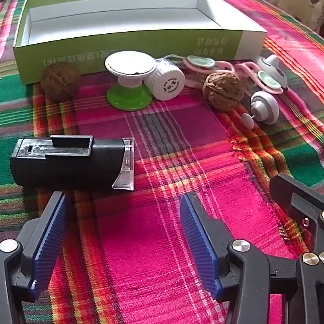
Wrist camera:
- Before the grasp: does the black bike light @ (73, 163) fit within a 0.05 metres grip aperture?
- yes
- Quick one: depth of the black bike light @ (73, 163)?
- That's 11.9 centimetres.
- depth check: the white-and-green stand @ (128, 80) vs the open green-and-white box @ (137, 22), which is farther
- The farther one is the open green-and-white box.
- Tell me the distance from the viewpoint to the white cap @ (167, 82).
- Somewhere near 16.9 centimetres.
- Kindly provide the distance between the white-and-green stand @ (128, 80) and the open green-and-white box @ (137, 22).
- The distance is about 15.3 centimetres.
